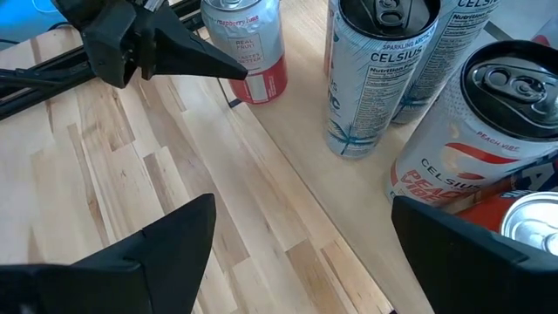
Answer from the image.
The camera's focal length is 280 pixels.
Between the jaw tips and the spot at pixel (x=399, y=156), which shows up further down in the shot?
The jaw tips.
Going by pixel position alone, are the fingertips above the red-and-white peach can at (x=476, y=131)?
No.
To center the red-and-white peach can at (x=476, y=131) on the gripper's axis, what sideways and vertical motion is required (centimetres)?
Right: 7.7 centimetres / up: 2.2 centimetres.
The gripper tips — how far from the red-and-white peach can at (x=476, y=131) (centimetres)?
About 8.5 centimetres.
